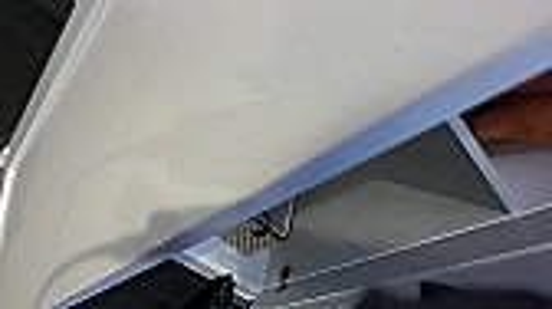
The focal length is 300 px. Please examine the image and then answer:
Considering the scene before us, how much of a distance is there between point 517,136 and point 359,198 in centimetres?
41.8

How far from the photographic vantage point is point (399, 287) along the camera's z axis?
0.609 m

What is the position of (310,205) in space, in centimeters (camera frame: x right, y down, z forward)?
(13.6, 15.2, 104.4)

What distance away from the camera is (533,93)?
550 millimetres

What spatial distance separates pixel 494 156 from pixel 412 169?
0.188 m

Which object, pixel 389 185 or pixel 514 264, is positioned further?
pixel 389 185

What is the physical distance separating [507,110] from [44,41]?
4.068 feet

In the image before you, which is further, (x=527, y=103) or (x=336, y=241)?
(x=336, y=241)

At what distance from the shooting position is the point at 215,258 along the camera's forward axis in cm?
91.3

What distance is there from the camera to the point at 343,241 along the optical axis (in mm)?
841

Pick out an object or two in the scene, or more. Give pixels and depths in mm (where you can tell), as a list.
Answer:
- white wardrobe panel (244, 100)
- orange garment (517, 113): 556 mm

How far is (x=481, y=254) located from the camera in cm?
54.6

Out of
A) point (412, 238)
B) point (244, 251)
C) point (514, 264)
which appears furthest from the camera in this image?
point (244, 251)

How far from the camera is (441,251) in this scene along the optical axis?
614 millimetres

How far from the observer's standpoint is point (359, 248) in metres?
0.789

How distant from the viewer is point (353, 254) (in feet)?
2.593

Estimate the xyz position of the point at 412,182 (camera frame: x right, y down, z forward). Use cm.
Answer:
(37.4, 5.3, 78.5)

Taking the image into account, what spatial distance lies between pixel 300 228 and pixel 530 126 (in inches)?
26.50
